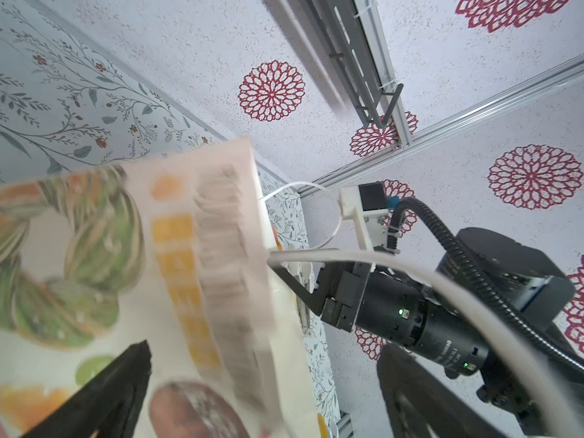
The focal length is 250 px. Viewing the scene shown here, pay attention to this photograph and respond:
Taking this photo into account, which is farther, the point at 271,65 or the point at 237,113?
the point at 237,113

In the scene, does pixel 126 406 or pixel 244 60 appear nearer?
pixel 126 406

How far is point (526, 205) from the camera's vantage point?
721 mm

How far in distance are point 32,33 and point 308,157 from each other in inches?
28.07

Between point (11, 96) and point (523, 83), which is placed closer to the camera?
point (11, 96)

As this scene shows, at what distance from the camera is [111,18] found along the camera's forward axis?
40.3 centimetres

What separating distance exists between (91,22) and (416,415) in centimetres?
63.9

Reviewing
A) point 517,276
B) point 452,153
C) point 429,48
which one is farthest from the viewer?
point 452,153

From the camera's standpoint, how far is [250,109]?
64.8 centimetres

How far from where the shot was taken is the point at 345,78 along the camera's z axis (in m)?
0.481

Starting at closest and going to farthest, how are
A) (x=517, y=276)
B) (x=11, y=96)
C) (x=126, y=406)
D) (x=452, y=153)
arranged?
(x=126, y=406) < (x=517, y=276) < (x=11, y=96) < (x=452, y=153)

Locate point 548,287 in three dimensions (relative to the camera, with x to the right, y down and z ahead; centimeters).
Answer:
(17.6, 4.4, 19.4)

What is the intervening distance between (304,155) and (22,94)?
704 mm

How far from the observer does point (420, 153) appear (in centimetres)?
88.1

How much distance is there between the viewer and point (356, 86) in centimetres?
53.1

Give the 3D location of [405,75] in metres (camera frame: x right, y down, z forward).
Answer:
(0.275, -0.334, 0.644)

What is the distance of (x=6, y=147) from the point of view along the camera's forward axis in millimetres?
258

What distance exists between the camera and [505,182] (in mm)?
752

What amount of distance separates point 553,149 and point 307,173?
66.0 cm

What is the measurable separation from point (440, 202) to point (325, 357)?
1.886 feet

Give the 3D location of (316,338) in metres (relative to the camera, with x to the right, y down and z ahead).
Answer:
(0.067, 0.342, 0.768)

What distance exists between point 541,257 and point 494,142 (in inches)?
29.03

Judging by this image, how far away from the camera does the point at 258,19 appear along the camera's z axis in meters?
0.468
